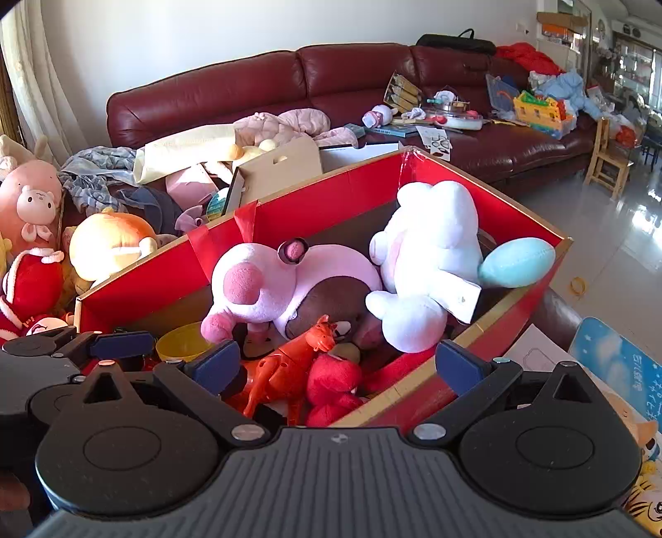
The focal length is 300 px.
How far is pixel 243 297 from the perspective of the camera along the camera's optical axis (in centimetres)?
26.7

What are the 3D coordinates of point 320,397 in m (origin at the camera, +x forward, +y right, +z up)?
(0.281, -0.018, -0.125)

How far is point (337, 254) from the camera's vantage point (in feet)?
1.144

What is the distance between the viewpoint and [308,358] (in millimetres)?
303

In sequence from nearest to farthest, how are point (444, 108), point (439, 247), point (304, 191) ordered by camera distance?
point (439, 247), point (304, 191), point (444, 108)

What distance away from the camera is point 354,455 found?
0.050 meters

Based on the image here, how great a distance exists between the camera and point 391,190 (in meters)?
0.436

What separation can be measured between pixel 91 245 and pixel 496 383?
663mm

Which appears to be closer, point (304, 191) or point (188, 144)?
point (304, 191)

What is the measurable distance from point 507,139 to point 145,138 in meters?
1.763

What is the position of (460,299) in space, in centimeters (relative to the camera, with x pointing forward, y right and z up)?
(22.3, 9.2, -2.3)

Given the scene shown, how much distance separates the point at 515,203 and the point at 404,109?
135.5 cm

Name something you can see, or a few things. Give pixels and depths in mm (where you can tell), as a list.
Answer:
- wooden chair (604, 157)
- dark red sofa (289, 83): 1261 mm
- orange plastic horse (298, 360): 298 mm
- yellow bowl (181, 339): 363 mm
- red plush (331, 385): 274 mm

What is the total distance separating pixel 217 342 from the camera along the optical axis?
30.7 cm

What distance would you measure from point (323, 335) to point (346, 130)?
1.048 metres

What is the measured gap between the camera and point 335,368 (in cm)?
27.6

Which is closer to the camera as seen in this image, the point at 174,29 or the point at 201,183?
the point at 201,183

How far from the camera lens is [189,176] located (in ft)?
2.694
